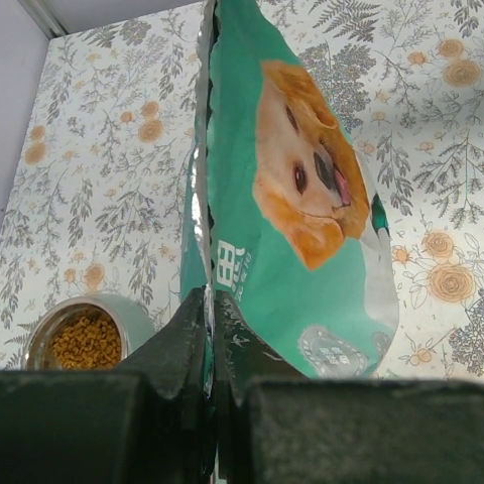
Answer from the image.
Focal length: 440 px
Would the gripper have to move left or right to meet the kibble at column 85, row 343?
Left for the kibble at column 85, row 343.

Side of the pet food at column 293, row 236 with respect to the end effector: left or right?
Right.

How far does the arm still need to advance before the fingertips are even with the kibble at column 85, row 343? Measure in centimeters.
Looks like 15.4 centimeters.

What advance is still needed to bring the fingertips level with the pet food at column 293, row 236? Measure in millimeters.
56 millimeters from the fingertips.

